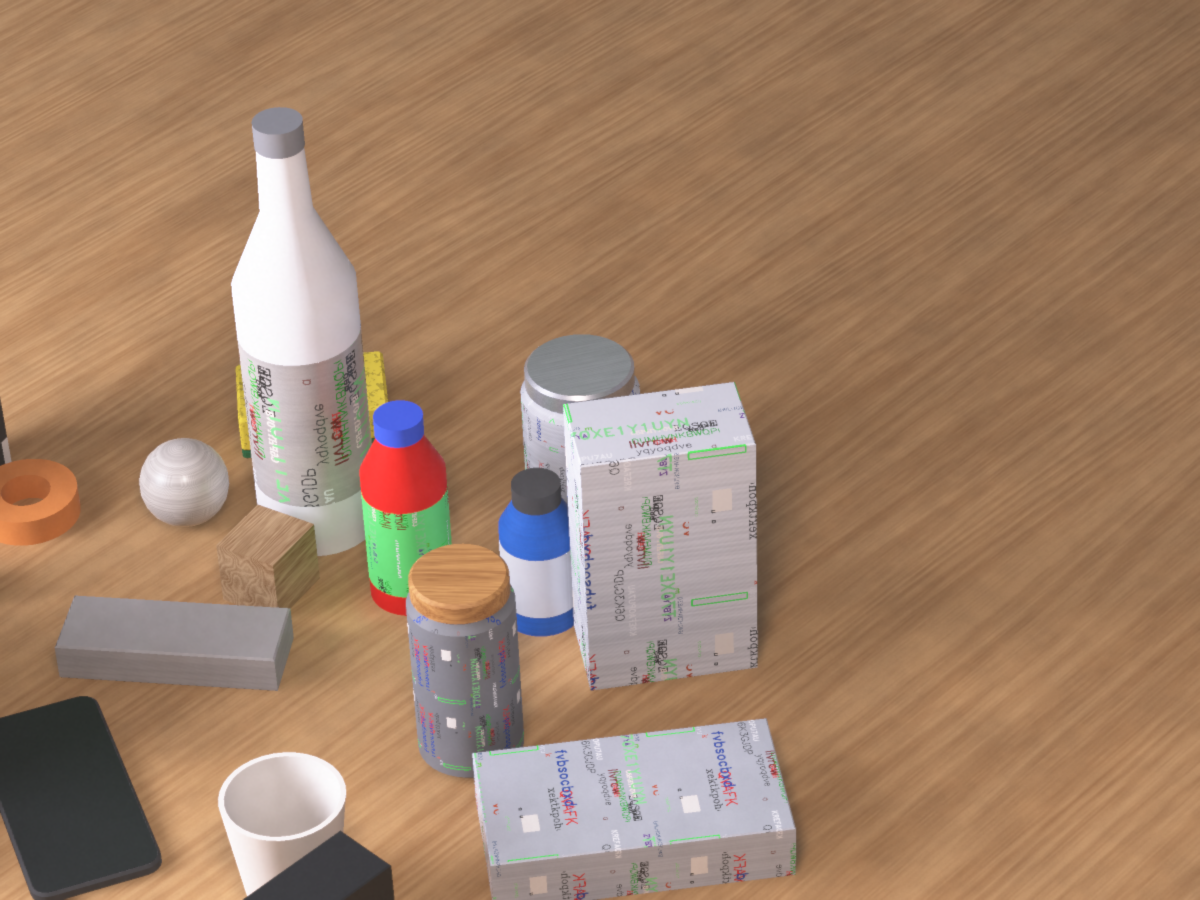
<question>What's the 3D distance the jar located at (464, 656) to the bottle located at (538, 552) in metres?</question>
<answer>0.14</answer>
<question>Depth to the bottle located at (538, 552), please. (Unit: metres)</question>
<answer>2.12</answer>
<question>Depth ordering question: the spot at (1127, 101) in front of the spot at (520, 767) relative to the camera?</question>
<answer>No</answer>
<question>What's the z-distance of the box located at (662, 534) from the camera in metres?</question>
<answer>2.05</answer>
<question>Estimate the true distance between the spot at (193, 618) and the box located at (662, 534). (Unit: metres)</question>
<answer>0.30</answer>
